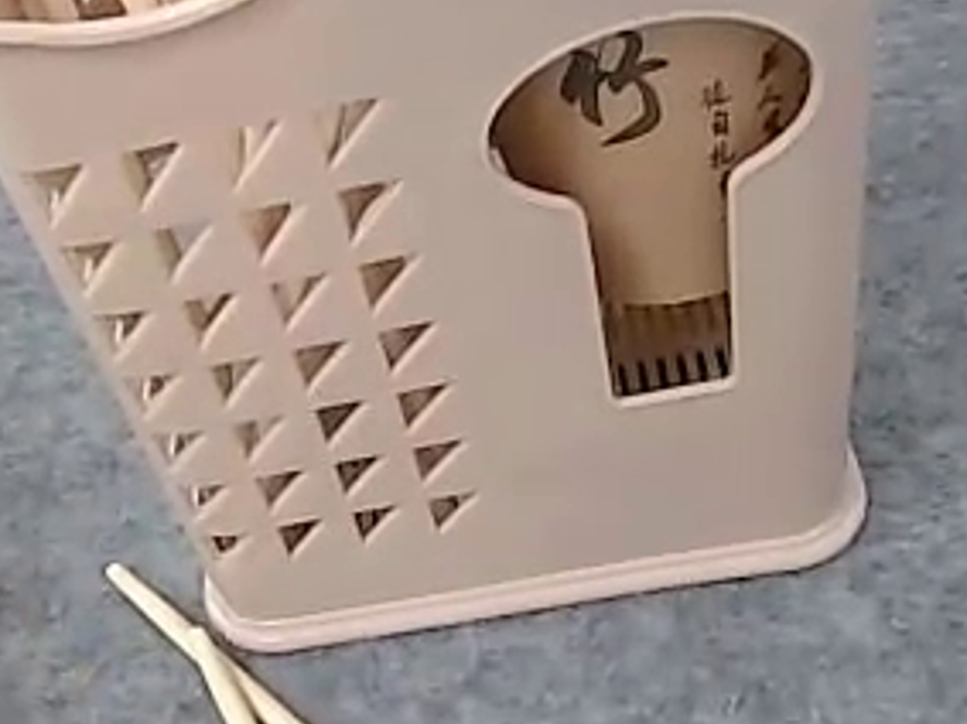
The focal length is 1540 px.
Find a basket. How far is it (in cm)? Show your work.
Pixel: (329, 326)
Endpoints: (48, 266), (861, 160)
Size in the image = √((861 − 48)² + (266 − 160)²) = 820 px
Actual size ≈ 13.2 cm
Depth = focal length × actual size ÷ size in the image = 1540 × 13.2 ÷ 820 = 24.8 cm
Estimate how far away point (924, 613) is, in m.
0.302
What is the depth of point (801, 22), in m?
0.222
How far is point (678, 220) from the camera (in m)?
0.256
